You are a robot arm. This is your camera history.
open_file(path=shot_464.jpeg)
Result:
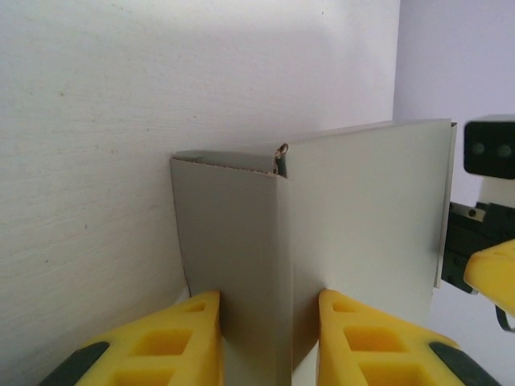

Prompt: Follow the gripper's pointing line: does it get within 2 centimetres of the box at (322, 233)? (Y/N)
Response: N.

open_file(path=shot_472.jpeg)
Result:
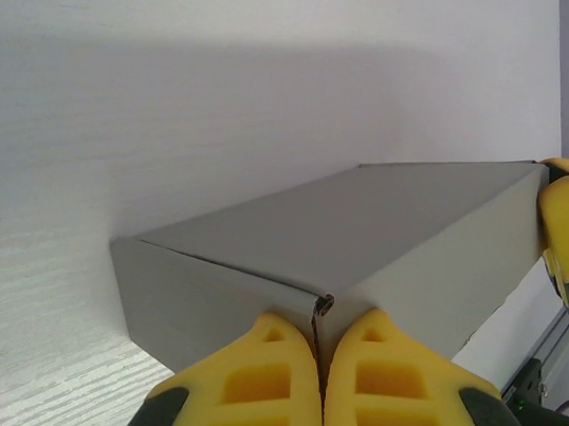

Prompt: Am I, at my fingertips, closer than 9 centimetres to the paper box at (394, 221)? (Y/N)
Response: Y.

